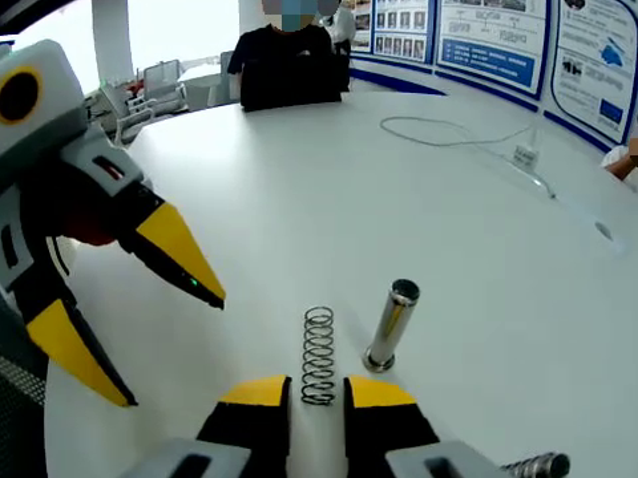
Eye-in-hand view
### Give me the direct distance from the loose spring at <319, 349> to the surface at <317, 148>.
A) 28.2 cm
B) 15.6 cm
A)

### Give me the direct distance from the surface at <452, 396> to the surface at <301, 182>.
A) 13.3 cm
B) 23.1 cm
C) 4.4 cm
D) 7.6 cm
B)

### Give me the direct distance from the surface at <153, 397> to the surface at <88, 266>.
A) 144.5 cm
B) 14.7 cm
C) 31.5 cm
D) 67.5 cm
B)

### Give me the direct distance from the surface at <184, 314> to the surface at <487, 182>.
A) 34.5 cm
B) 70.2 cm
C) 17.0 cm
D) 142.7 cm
A)

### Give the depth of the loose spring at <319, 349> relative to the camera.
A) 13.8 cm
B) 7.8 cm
A)

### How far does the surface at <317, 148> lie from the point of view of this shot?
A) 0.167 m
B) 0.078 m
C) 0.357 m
C)

